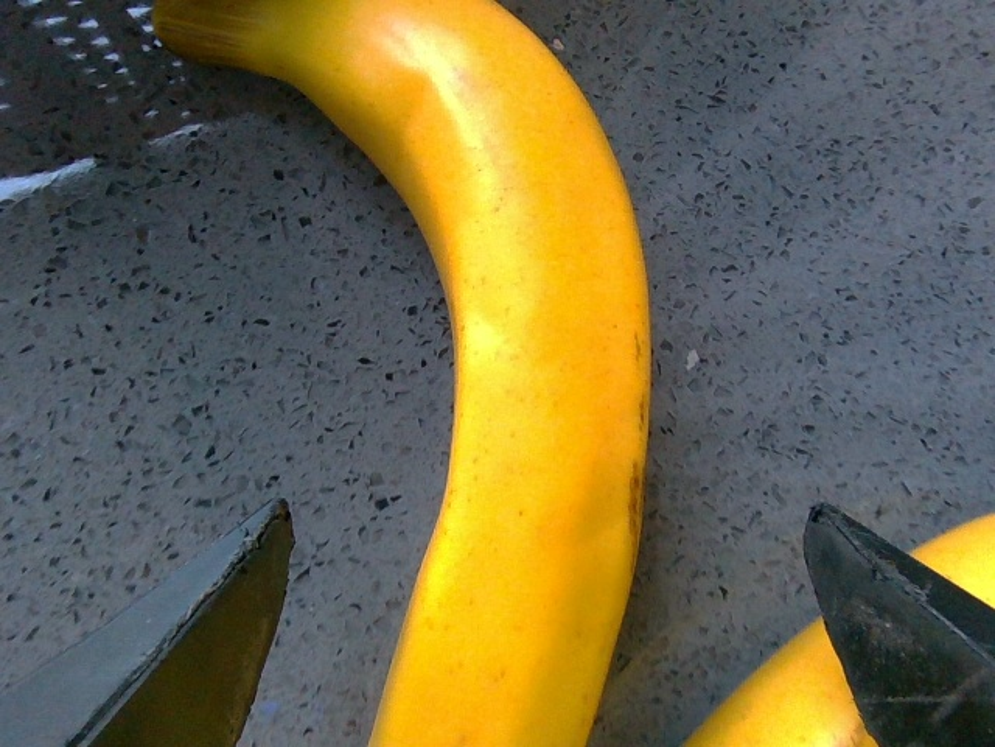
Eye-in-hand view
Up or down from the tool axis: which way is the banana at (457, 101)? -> Shift up.
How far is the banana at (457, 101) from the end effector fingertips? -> My estimate: 7.1 centimeters.
